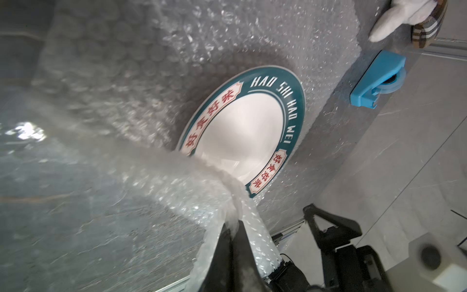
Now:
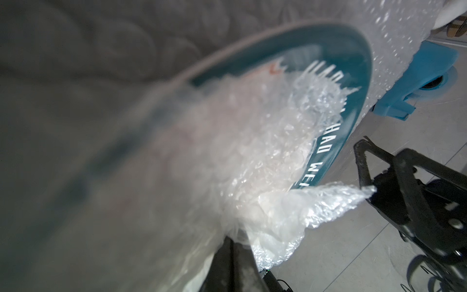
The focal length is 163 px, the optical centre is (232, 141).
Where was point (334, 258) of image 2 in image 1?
hidden
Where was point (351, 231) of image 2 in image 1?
hidden
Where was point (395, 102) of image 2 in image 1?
[363, 94]
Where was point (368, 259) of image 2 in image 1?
hidden
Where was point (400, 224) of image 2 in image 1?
moved
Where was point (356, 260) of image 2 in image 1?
hidden
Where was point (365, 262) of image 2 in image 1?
hidden
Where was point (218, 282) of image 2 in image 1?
on the gripper
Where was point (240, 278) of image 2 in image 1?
on the gripper
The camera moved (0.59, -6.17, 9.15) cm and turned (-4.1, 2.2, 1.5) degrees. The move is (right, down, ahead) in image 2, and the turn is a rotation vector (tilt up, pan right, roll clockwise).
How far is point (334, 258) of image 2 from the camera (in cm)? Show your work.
In image 1: hidden, so can't triangulate
Depth ≈ 64.3 cm
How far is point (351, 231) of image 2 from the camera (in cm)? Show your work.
In image 1: hidden, so can't triangulate
Depth ≈ 61.8 cm
